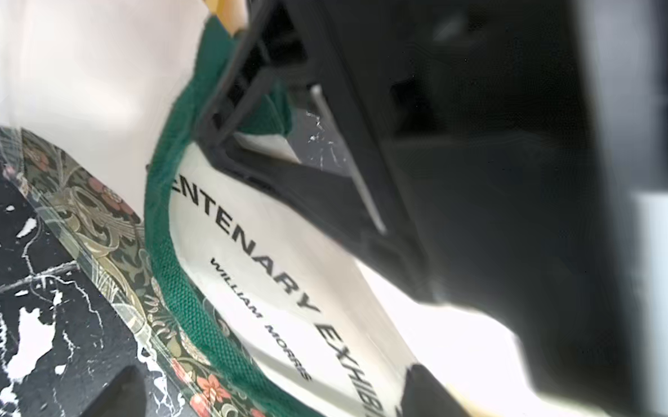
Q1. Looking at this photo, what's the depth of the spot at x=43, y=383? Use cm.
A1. about 23.6 cm

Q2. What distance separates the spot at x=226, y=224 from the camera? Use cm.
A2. about 13.4 cm

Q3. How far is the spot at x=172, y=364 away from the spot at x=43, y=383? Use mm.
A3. about 85 mm

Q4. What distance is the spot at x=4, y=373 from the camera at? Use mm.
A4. about 224 mm

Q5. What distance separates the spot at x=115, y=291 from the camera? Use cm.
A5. about 26.9 cm

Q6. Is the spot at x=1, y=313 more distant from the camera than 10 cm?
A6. yes

